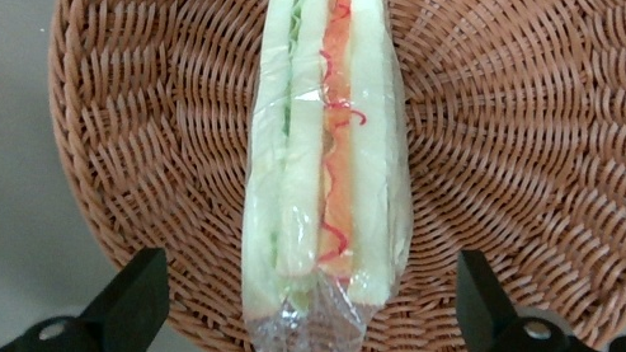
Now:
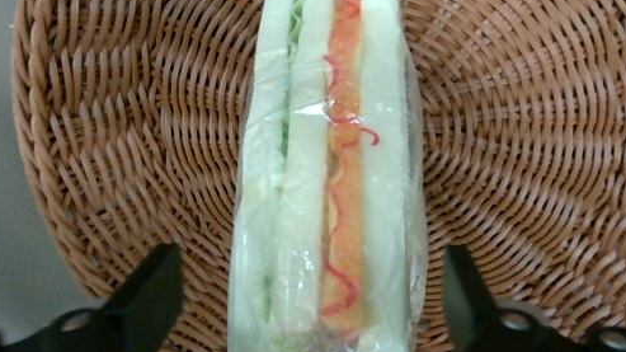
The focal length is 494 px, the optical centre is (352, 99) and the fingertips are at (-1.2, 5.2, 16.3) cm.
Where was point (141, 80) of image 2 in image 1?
[159, 76]
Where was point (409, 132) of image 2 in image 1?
[392, 114]
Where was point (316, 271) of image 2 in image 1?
[313, 224]
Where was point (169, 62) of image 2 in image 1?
[184, 60]
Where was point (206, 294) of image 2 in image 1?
[219, 267]
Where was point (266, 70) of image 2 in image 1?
[270, 64]
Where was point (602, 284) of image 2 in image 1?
[571, 251]
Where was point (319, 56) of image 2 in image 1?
[315, 51]
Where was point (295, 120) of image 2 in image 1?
[295, 104]
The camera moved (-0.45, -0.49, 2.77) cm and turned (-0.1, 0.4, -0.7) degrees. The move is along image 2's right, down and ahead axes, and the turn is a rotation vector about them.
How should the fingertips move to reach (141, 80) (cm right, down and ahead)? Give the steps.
Match in image 1: (159, 76)
Lens distortion: small
With the camera's turn undone = (159, 76) rotated by (0.1, -0.4, 0.7) degrees = (155, 73)
Parallax in x = 155 - 141 = 14 px
Pixels from centre = 155 - 352 = -197 px
Depth = (focal length * move right - pixels from centre * move ahead) / parallax = (494 * (-0.45) - (-197) * 2.77) / 14 = (-222.3 - (-545.69)) / 14 = 323.39 / 14 = 23.1 cm
Right of the camera = (x - centre x) * depth / focal length = (141 - 352) * 23.1 / 494 = -9.9 cm
Down from the camera = (y - centre y) * depth / focal length = (80 - 99) * 23.1 / 494 = -0.9 cm
Offset = (right, down, depth) - fingertips = (-9.9, -0.9, 23.1) - (-1.2, 5.2, 16.3) = (-8.7, -6.1, 6.8) cm
If I closed now, would that point be between the fingertips? no
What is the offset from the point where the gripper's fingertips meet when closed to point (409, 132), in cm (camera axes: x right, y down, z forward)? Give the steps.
Match in image 1: (392, 114)
Lens distortion: small
With the camera's turn undone = (392, 114) rotated by (0.1, -0.4, 0.7) degrees = (388, 114)
Parallax in x = 388 - 409 = -21 px
Pixels from centre = 388 - 352 = 36 px
Depth = (focal length * move right - pixels from centre * move ahead) / parallax = (494 * (-0.45) - 36 * 2.77) / (-21) = (-222.3 - 99.72) / (-21) = -322.02 / (-21) = 15.3 cm
Right of the camera = (x - centre x) * depth / focal length = (409 - 352) * 15.3 / 494 = 1.8 cm
Down from the camera = (y - centre y) * depth / focal length = (132 - 99) * 15.3 / 494 = 1.0 cm
Offset = (right, down, depth) - fingertips = (1.8, 1.0, 15.3) - (-1.2, 5.2, 16.3) = (3.0, -4.2, -1.0) cm
If I closed now, would that point be between the fingertips? no
